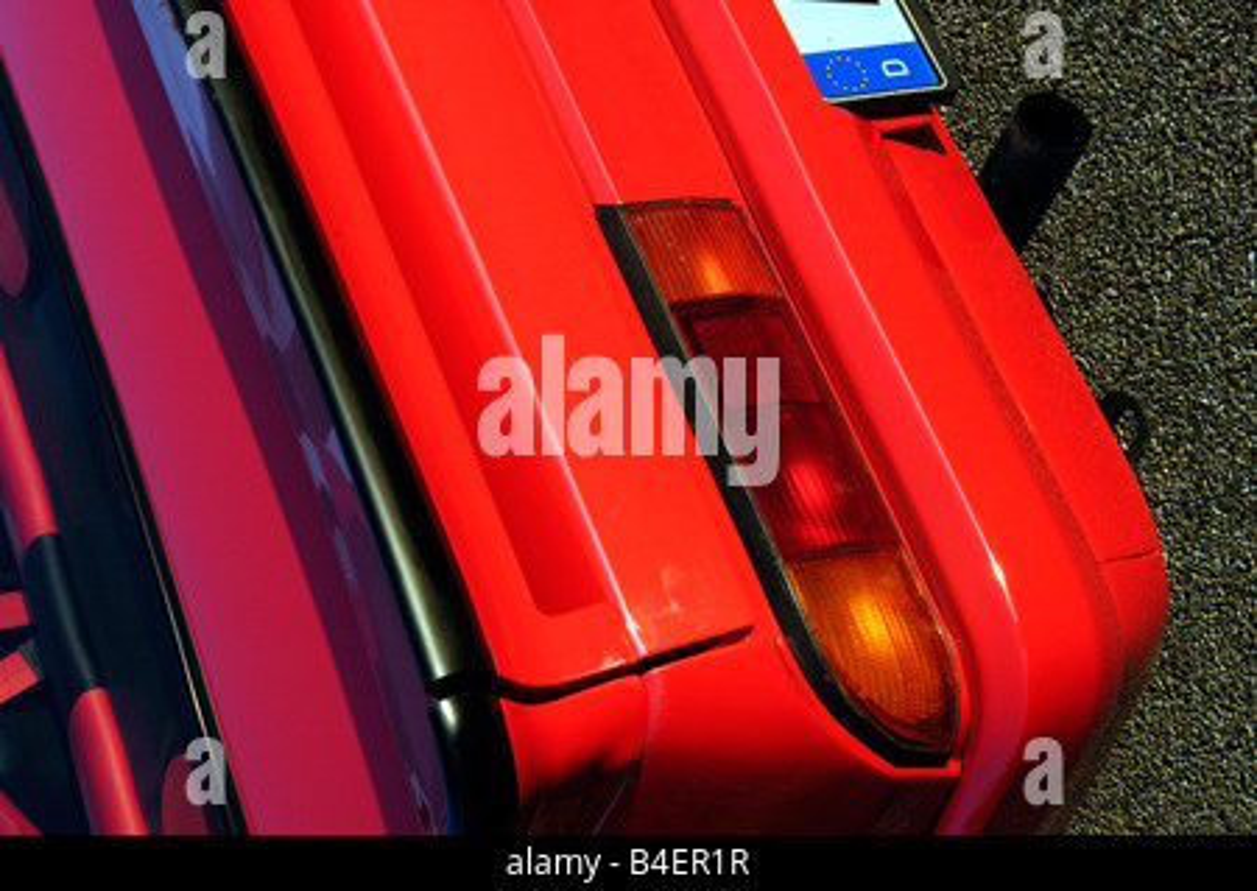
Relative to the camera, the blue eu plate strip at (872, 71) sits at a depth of 1309 millimeters.
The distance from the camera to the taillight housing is 1094 millimeters.
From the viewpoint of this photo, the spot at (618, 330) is 1085 millimeters away.
